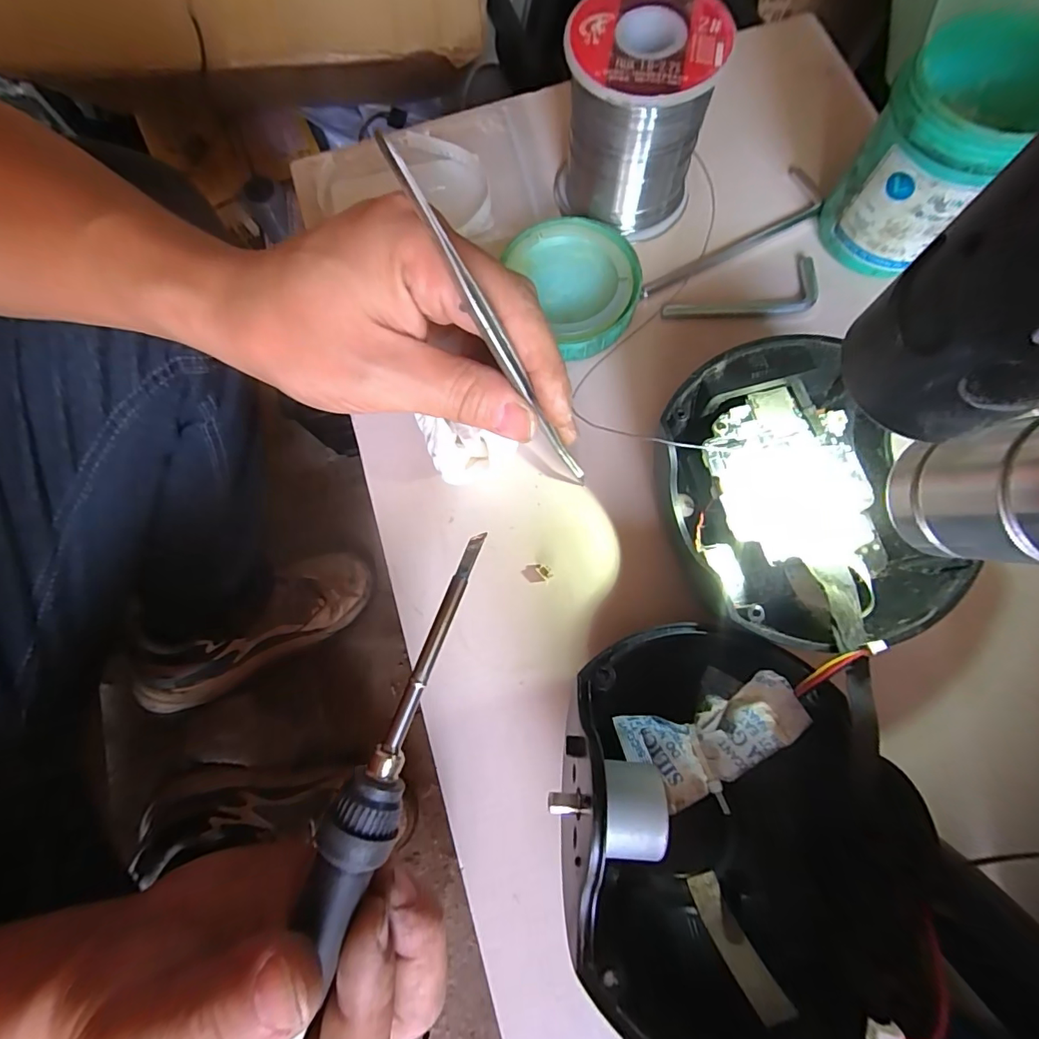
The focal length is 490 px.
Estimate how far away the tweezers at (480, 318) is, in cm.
16.4
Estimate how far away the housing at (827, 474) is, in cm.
18.4
